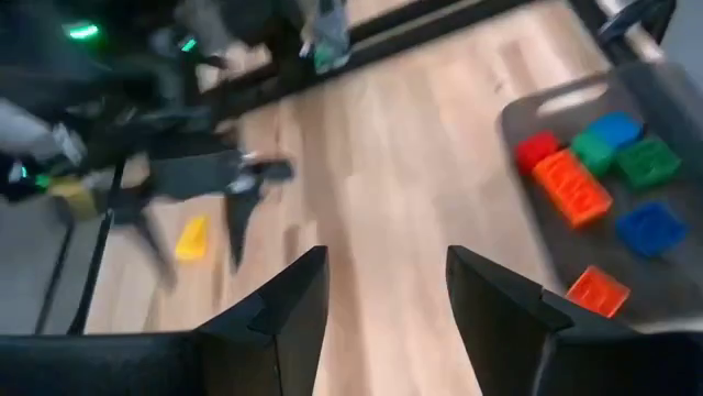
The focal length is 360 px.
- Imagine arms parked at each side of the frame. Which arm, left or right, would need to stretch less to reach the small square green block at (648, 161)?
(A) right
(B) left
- A
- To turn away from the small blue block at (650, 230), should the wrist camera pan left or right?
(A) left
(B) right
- A
